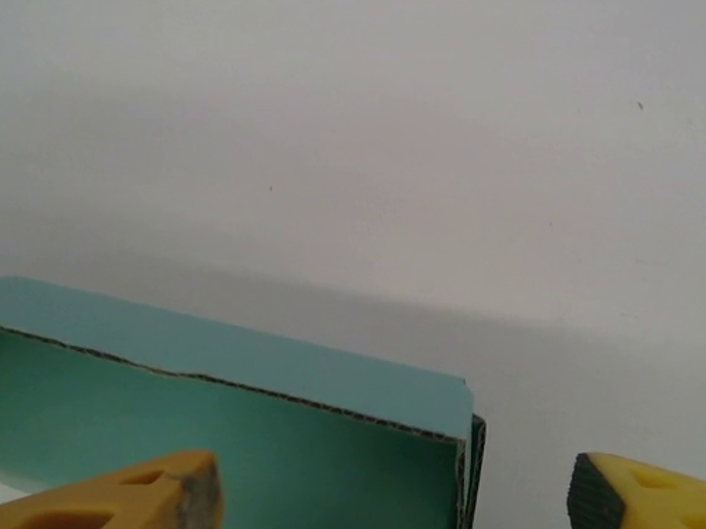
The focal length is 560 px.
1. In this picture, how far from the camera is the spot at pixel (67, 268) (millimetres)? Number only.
312
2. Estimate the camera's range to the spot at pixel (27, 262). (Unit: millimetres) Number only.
317
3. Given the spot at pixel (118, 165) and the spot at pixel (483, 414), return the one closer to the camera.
spot at pixel (483, 414)
